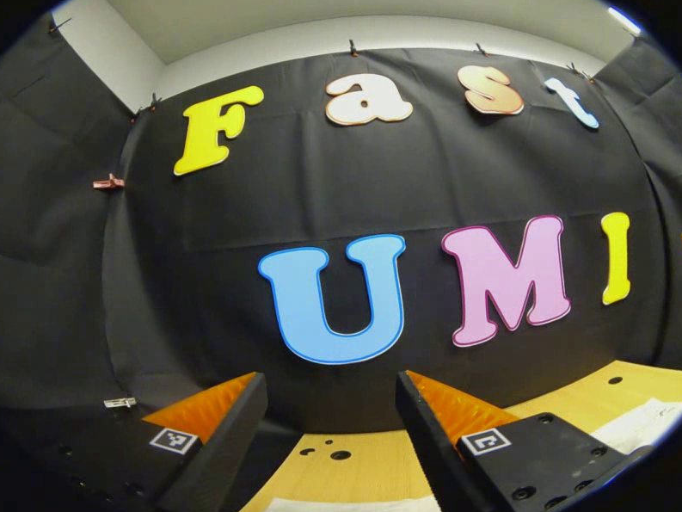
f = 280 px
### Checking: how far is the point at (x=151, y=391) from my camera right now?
Approximately 58.3 cm.

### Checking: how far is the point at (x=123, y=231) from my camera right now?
Approximately 60.2 cm.

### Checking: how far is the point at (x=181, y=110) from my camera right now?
Approximately 61.6 cm.

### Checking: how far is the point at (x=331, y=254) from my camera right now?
Approximately 56.7 cm.

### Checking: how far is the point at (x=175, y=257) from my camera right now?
Approximately 59.2 cm.

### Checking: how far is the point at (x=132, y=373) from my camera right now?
Approximately 58.5 cm.

